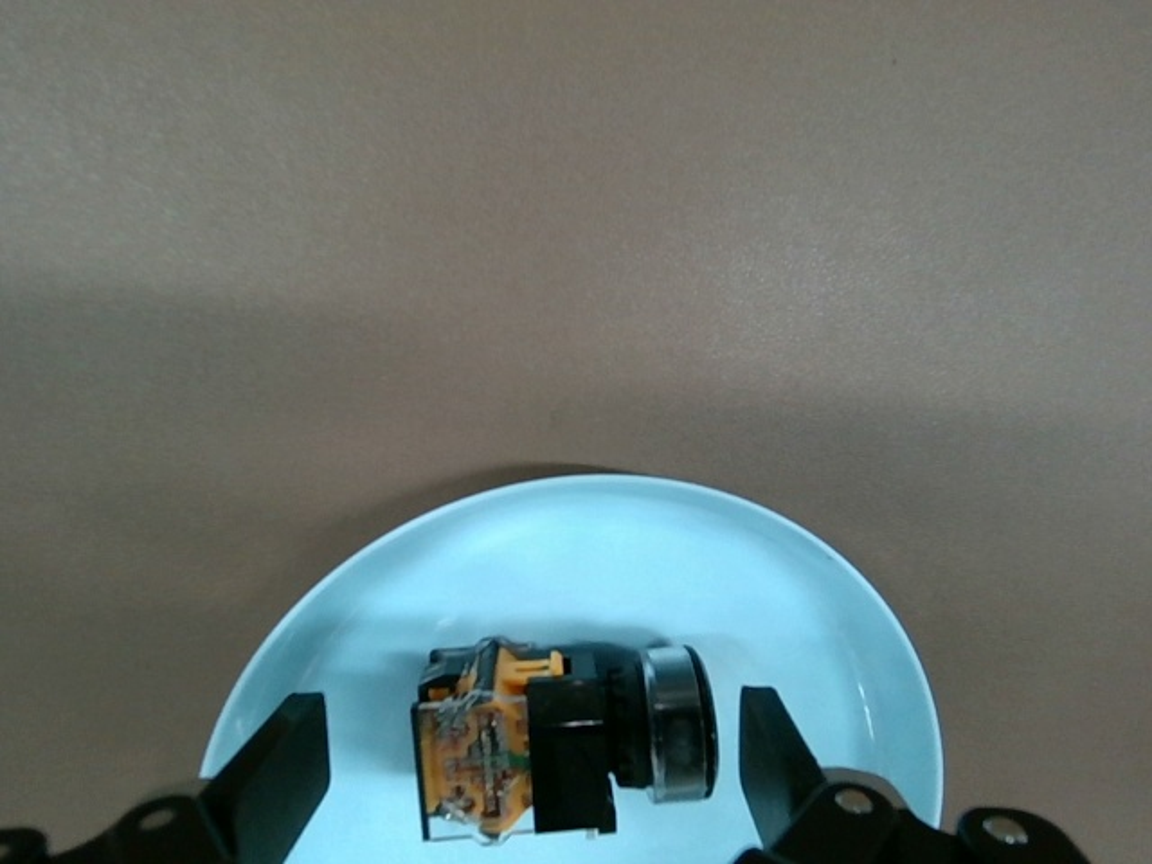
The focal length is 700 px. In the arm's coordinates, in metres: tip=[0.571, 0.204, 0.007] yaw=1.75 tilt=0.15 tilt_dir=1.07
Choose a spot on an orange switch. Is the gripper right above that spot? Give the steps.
Orange switch: at (542, 740)
Spot straight below the gripper: (537, 703)
Gap right in the picture ~ 0.001 m
Gap up in the picture ~ -0.002 m
Picture right, in the arm's axes = (cos(yaw), sin(yaw)) = (cos(1.75), sin(1.75)) = (-0.178, 0.984)
Picture up, in the arm's axes = (-sin(yaw), cos(yaw)) = (-0.984, -0.178)
Move = gap right * picture right + gap up * picture up = 0.001 * (-0.178, 0.984) + (-0.002) * (-0.984, -0.178) = (0.002, 0.001) m
New position = tip + move = (0.571, 0.204) + (0.002, 0.001) = (0.573, 0.205) m
Length of the move = sqrt(0.002**2 + 0.001**2) = 0.002 m
Lined up (within 0.02 m)? 0.002 < 0.02, so yes
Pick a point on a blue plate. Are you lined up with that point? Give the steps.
Blue plate: at (594, 551)
Spot straight below the gripper: (537, 703)
Gap right in the picture ~ 0.017 m
Gap up in the picture ~ 0.031 m
Picture right, in the arm's axes = (cos(yaw), sin(yaw)) = (cos(1.75), sin(1.75)) = (-0.178, 0.984)
Picture up, in the arm's axes = (-sin(yaw), cos(yaw)) = (-0.984, -0.178)
Move = gap right * picture right + gap up * picture up = 0.017 * (-0.178, 0.984) + 0.031 * (-0.984, -0.178) = (-0.034, 0.011) m
New position = tip + move = (0.571, 0.204) + (-0.034, 0.011) = (0.537, 0.215) m
Length of the move = sqrt((-0.034)**2 + 0.011**2) = 0.036 m
Lined up (within 0.02 m)? 0.036 >= 0.02, so no
